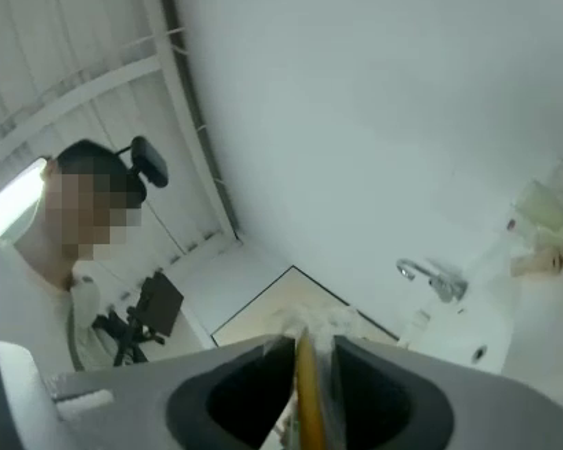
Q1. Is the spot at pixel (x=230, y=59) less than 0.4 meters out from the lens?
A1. No

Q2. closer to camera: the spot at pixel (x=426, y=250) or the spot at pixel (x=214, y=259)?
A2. The spot at pixel (x=426, y=250)

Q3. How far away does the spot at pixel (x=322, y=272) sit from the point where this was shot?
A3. 1.42 meters

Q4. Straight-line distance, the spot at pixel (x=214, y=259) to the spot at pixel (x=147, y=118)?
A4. 1.63 meters

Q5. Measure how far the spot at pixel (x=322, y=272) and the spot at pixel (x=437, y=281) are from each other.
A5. 0.91 meters

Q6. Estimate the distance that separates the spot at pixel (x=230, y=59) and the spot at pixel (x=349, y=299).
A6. 1.61 meters

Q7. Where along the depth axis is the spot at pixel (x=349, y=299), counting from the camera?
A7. 1.34 meters

